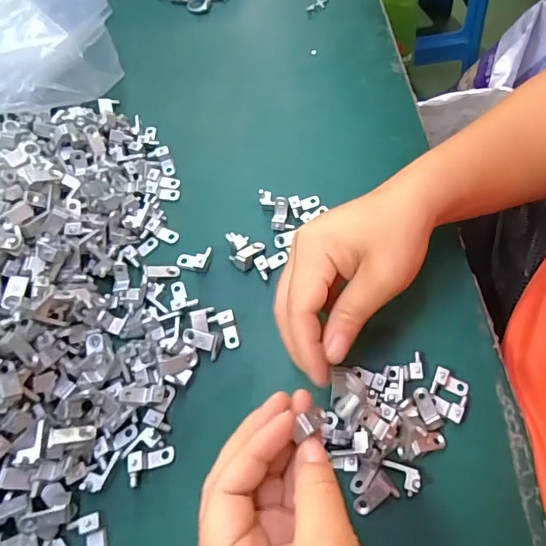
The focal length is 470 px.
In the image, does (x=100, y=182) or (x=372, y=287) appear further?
(x=100, y=182)

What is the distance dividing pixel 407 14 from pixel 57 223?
527 millimetres

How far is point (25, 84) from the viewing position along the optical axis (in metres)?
0.383

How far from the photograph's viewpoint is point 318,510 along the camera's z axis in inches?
8.66

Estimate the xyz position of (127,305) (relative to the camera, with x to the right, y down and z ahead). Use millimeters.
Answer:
(-91, 15, 346)

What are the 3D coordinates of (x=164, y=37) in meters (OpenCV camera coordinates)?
(-0.102, -0.235, 0.454)

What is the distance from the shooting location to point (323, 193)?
370 mm

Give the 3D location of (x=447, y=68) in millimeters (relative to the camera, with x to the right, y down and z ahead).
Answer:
(464, -546, 1108)

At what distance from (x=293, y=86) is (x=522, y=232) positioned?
0.815 feet

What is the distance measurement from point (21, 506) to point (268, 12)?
42.7 centimetres

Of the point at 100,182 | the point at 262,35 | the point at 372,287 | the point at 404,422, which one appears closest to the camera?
the point at 372,287

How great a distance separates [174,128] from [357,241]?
225 mm

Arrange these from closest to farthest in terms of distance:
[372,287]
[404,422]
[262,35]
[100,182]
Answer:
[372,287]
[404,422]
[100,182]
[262,35]

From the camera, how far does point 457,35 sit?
1.039 m

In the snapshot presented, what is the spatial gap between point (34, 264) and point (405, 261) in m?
0.225

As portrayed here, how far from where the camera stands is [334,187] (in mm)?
372

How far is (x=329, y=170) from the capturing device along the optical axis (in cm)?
38.1

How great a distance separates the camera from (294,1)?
0.453 m

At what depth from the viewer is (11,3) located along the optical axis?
1.375ft

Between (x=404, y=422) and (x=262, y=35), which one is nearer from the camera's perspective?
(x=404, y=422)

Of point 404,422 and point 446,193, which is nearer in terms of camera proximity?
point 446,193

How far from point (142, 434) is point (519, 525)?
0.224 m

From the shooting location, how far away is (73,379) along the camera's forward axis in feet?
1.058
